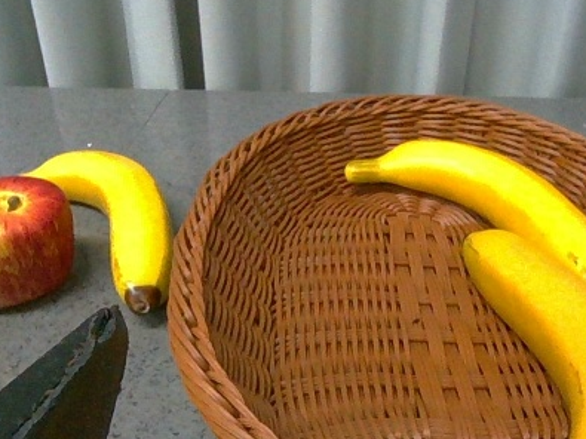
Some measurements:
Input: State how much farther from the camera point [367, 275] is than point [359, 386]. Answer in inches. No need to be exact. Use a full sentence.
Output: Seen from the camera, point [367, 275] lies further off than point [359, 386] by about 3 inches.
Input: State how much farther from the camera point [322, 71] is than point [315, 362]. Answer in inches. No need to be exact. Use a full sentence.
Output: Seen from the camera, point [322, 71] lies further off than point [315, 362] by about 13 inches.
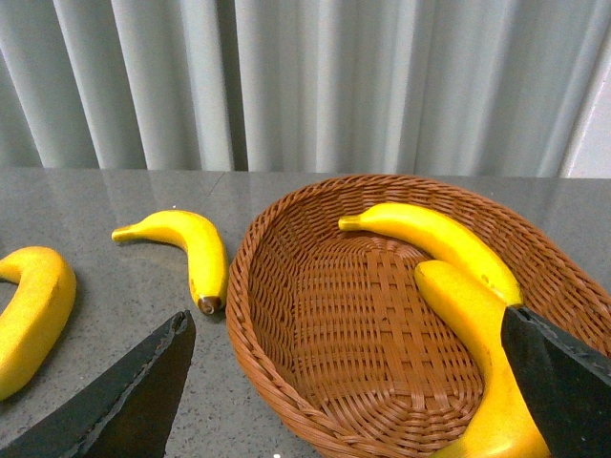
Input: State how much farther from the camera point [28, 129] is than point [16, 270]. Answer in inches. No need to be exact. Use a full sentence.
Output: Seen from the camera, point [28, 129] lies further off than point [16, 270] by about 12 inches.
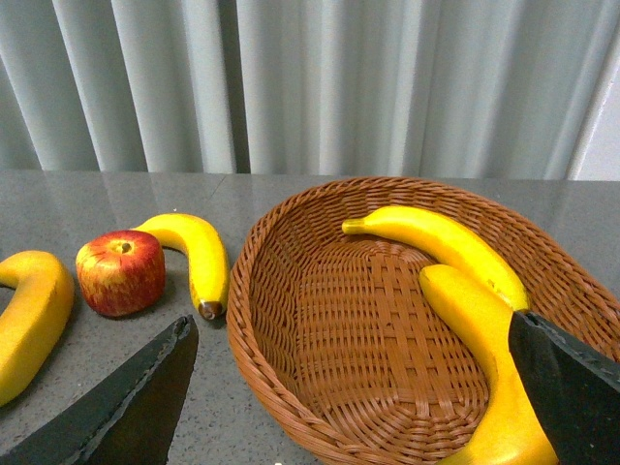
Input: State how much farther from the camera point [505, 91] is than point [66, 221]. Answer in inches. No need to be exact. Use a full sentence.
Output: Seen from the camera, point [505, 91] lies further off than point [66, 221] by about 3 inches.
